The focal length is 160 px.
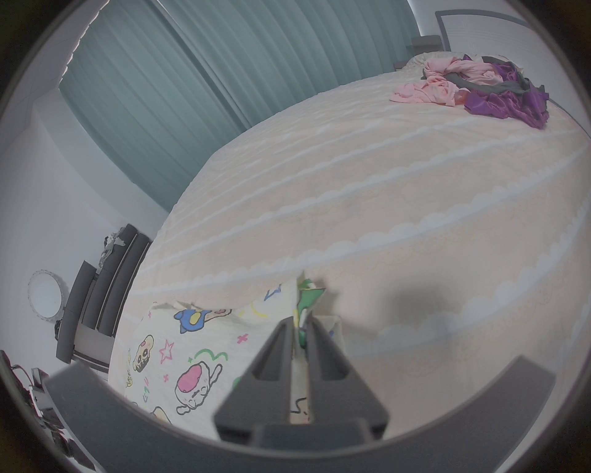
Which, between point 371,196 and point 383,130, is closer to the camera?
point 371,196

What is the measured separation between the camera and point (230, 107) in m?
1.047

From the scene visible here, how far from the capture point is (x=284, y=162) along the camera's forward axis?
289mm

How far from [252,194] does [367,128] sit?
0.782ft

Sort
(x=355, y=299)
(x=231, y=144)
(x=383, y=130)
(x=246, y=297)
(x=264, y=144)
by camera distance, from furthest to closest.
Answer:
(x=231, y=144) > (x=264, y=144) > (x=383, y=130) > (x=246, y=297) > (x=355, y=299)

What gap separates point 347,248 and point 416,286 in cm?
6.1

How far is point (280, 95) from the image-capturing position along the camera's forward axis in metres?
1.004

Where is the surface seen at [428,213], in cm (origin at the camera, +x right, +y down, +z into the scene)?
(11.5, -2.0, 11.2)

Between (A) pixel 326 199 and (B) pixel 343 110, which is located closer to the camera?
(A) pixel 326 199

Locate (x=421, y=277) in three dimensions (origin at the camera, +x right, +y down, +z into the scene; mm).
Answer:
(87, 28, 91)

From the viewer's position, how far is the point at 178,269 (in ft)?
0.824

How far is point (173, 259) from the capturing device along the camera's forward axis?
28.9cm

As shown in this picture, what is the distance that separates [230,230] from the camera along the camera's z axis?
235 mm

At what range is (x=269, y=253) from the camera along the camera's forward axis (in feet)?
0.556

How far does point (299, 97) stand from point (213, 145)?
2.940ft

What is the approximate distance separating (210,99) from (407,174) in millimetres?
1576

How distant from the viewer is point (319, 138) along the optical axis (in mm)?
292

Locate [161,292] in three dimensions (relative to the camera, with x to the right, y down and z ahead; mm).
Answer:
(-258, 105, 242)

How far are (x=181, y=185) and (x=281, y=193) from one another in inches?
78.99

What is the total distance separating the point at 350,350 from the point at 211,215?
33.1 cm

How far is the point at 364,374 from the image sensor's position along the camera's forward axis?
2.92 inches

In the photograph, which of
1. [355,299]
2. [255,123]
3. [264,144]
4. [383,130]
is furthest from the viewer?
[255,123]

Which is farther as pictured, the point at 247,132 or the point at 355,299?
the point at 247,132
